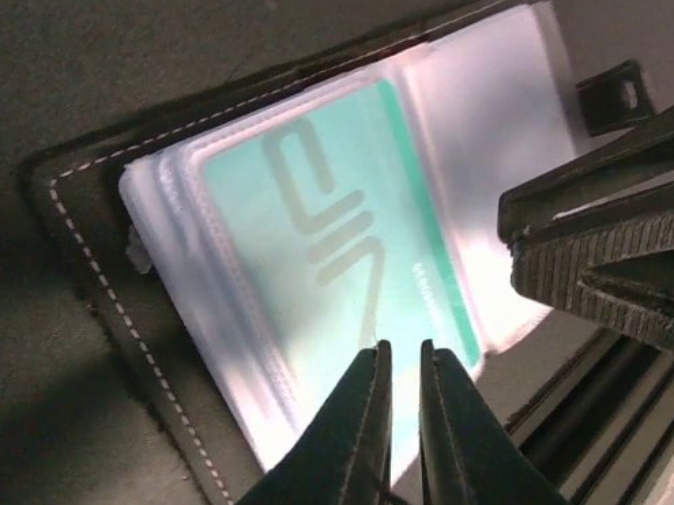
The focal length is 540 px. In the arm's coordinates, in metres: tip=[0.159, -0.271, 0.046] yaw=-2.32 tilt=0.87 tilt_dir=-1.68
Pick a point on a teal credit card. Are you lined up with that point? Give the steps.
Teal credit card: at (322, 199)
Going straight down, the gripper lands at: (314, 343)
Gap right in the picture ≈ 0.001 m
Gap up in the picture ≈ 0.031 m
Picture right, in the arm's axes = (cos(yaw), sin(yaw)) = (cos(-2.32), sin(-2.32)) = (-0.681, -0.732)
Picture up, in the arm's axes = (-sin(yaw), cos(yaw)) = (0.732, -0.681)
Move = gap right × picture right + gap up × picture up = 0.001 × (-0.681, -0.732) + 0.031 × (0.732, -0.681) = (0.022, -0.022) m
Target = tip + move = (0.159, -0.271) + (0.022, -0.022) = (0.181, -0.293) m
Distance to move = √(0.022² + (-0.022)²) = 0.031 m
Lined up (within 0.02 m)? 0.031 ≥ 0.02, so no
